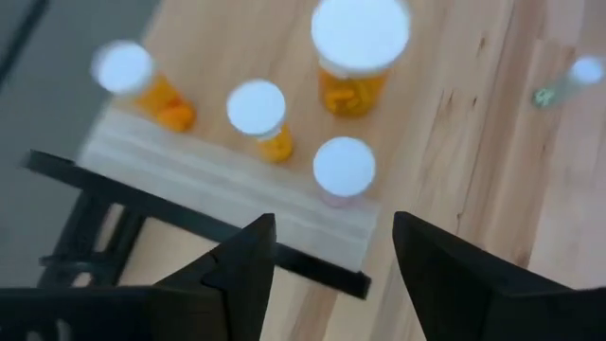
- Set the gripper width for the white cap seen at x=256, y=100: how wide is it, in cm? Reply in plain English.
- The white cap seen at x=256, y=100 has a width of 2.7cm.
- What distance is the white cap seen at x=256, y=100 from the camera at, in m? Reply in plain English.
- The range from the camera to the white cap seen at x=256, y=100 is 0.142m.
